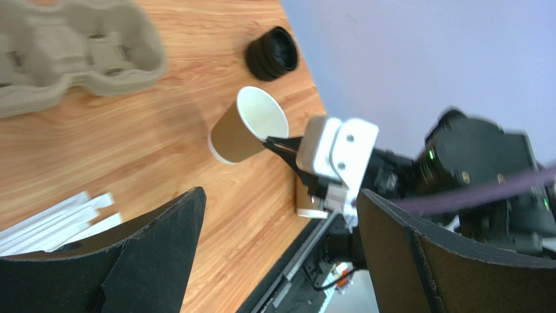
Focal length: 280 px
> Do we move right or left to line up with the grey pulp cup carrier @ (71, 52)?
Left
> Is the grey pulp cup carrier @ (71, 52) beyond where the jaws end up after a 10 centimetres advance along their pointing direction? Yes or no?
Yes
